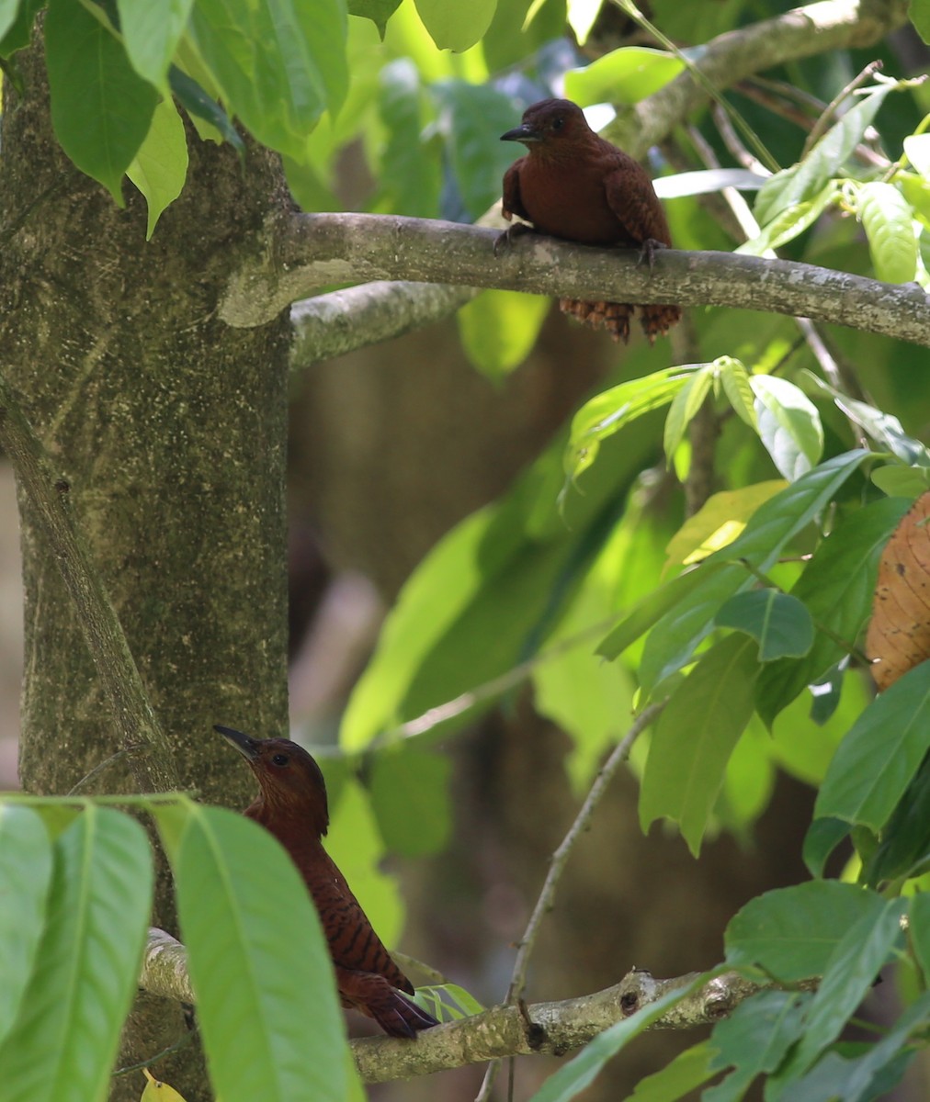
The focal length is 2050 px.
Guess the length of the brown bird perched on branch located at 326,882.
0.25 m
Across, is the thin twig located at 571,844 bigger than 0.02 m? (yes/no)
no
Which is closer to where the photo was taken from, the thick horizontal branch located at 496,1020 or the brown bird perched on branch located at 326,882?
the thick horizontal branch
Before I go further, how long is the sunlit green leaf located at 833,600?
0.17 m
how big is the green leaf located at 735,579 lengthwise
0.20 m
